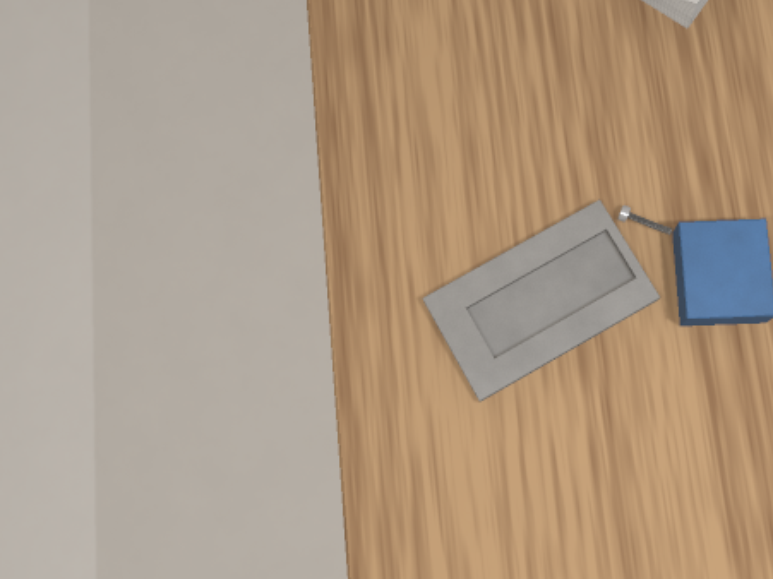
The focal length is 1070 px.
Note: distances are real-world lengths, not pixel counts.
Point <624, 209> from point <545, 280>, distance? 8 cm
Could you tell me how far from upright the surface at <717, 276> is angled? 90°
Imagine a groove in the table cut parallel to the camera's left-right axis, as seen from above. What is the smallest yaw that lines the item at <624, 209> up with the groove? 24°
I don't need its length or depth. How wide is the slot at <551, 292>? 4 cm
